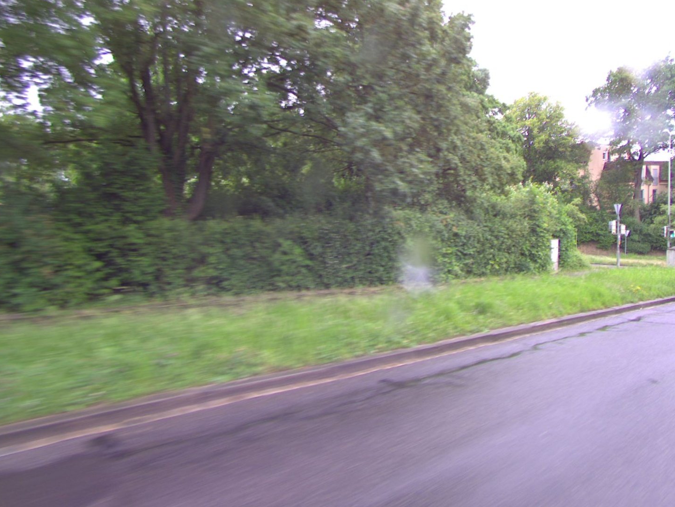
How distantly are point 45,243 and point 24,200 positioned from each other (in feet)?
2.86

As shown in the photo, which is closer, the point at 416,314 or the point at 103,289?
the point at 416,314

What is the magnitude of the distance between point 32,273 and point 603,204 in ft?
199

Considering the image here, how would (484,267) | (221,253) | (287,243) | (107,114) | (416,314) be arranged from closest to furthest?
(107,114), (416,314), (221,253), (287,243), (484,267)

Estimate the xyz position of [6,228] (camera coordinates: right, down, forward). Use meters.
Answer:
(-4.97, -0.37, 7.21)

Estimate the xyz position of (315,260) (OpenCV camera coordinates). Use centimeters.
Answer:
(-51, 15, 1125)

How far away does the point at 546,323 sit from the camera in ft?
27.5

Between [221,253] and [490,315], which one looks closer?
[490,315]

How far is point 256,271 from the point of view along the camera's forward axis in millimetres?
10287

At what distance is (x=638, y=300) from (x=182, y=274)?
1081 centimetres

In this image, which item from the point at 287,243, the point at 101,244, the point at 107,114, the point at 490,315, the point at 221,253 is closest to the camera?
the point at 107,114

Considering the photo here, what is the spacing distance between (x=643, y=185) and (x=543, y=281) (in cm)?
5502

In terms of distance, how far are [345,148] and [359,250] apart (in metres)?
4.17

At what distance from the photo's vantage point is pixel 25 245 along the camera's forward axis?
7.29m

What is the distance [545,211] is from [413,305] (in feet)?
46.8

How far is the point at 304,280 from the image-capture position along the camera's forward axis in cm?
1061

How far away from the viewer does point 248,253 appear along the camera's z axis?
10141 millimetres

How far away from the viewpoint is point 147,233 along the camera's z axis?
8920mm

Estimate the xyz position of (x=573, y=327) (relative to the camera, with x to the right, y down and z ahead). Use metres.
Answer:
(4.34, 1.31, 8.39)

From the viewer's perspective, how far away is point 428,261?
14.1 m

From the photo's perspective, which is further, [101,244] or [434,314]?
[101,244]

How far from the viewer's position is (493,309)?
26.8 ft

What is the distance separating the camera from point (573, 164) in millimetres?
51887
